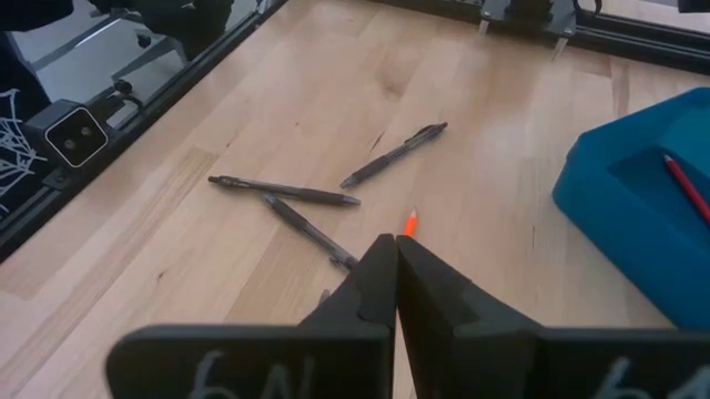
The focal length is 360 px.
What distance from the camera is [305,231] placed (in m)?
0.307

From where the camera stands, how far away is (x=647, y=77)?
0.463 m

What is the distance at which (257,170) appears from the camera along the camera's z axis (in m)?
0.350

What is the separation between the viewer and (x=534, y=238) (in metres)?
0.315

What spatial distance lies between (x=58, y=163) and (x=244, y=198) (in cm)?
16.7

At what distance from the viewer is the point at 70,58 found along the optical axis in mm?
1884

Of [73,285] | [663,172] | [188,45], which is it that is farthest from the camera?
[188,45]

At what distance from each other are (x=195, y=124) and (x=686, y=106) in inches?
19.54

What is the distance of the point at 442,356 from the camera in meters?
0.062

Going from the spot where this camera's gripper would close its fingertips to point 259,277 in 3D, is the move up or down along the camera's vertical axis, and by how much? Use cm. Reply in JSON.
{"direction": "down", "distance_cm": 4.4}

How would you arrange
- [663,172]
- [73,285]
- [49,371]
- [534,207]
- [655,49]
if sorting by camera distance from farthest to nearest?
[655,49], [663,172], [534,207], [73,285], [49,371]

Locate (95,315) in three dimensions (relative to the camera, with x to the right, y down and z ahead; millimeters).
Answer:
(-189, 86, 261)

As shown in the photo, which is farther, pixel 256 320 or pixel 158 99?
pixel 158 99

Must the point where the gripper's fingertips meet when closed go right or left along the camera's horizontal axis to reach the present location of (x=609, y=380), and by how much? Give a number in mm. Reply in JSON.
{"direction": "right", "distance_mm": 16}

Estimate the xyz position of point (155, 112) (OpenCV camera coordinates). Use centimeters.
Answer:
(-21.6, -9.4, 39.1)

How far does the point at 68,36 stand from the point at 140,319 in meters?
2.489

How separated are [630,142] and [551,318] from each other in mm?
202

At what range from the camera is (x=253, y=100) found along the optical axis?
1.355ft

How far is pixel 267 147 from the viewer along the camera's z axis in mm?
369

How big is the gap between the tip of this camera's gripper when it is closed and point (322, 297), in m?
0.177

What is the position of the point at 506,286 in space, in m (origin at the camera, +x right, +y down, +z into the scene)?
(0.122, 0.071, 0.287)

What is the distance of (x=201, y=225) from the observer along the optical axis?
311 millimetres

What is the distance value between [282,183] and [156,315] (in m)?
0.149

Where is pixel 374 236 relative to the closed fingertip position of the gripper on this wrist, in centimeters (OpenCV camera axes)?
(0.7, 1.4, 20.2)

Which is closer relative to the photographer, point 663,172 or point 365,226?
point 365,226

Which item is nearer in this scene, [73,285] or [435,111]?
[73,285]

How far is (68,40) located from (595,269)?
2.631 m
